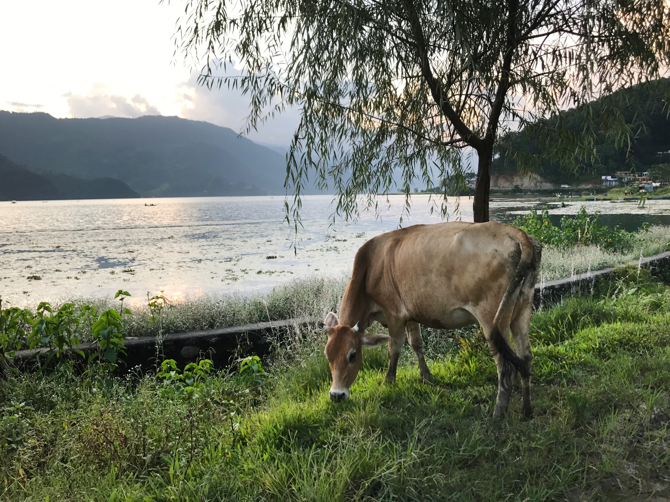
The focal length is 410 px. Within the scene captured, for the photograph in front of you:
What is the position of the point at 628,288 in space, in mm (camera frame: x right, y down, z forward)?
(5393, 693, 7531)

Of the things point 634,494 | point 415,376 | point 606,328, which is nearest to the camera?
point 634,494

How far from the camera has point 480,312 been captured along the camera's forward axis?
10.5 feet

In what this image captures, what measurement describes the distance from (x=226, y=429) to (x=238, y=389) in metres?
1.44

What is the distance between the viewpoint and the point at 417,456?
264 centimetres

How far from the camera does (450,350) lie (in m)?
5.50

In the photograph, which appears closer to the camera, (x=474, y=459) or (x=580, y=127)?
(x=474, y=459)

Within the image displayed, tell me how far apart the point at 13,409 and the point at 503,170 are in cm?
1008

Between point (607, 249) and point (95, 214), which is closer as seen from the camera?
point (607, 249)

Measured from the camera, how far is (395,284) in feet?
12.6

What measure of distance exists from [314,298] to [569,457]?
228 inches

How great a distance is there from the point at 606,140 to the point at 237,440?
4.96 meters

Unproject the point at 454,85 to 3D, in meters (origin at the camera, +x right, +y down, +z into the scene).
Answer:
(1.50, -2.09, 5.18)

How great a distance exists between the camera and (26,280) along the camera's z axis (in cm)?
1295

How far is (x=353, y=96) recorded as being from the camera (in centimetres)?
479

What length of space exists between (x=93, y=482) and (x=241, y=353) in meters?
3.23

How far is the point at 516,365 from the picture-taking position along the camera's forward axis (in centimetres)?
302

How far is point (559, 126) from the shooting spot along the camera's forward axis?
16.4 feet

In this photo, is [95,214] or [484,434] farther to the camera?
[95,214]

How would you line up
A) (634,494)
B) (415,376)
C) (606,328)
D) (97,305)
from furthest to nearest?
1. (97,305)
2. (606,328)
3. (415,376)
4. (634,494)

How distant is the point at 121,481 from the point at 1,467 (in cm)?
108

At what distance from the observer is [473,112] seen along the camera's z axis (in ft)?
17.0

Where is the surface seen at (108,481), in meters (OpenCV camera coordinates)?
(-1.50, 1.53, 2.72)
